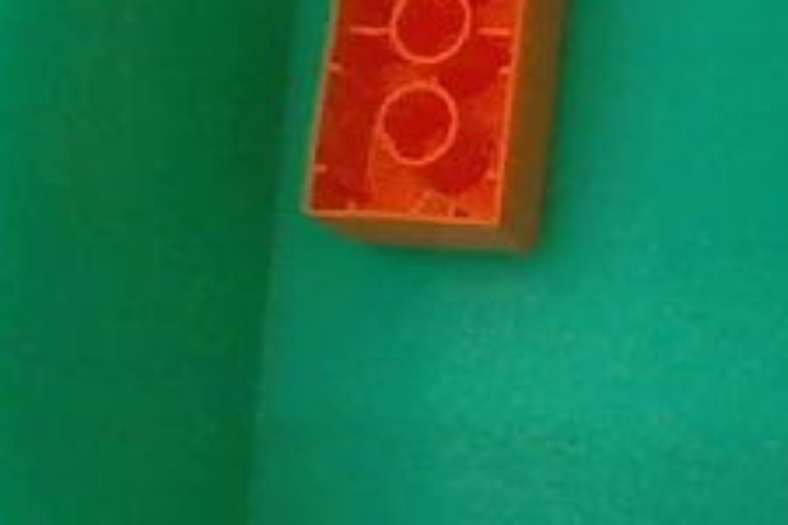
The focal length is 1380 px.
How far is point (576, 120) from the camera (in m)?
0.224
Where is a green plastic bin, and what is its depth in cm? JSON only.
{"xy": [278, 488], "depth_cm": 22.7}
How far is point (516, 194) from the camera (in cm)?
20.9
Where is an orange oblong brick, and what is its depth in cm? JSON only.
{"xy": [436, 110], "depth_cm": 21.3}
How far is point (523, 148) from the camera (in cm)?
20.9
